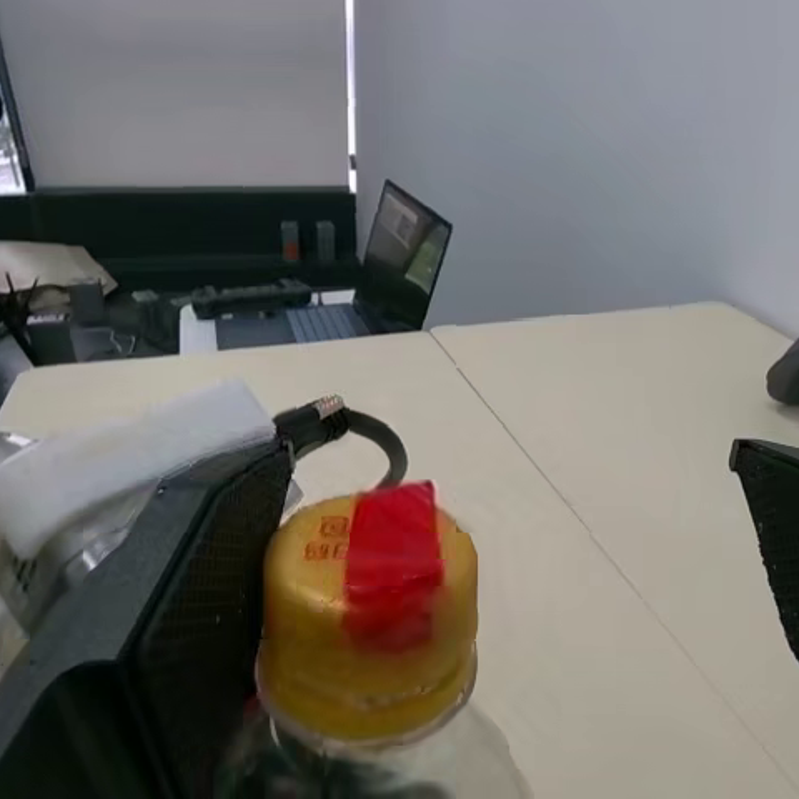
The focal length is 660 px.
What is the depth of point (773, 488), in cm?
9.1
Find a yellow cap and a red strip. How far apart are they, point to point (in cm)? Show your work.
Yellow cap: at (362, 661), depth ≈ 7.9 cm
Red strip: at (395, 566), depth ≈ 8.3 cm
Offset across the image ≈ 1.1 cm
Depth offset = 8.3 − 7.9 = 0.4 cm
Distance = √(offset across the image² + depth offset²) = √(1.1² + 0.4²) = 1.2 cm
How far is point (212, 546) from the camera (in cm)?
7.0
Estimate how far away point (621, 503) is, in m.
0.463
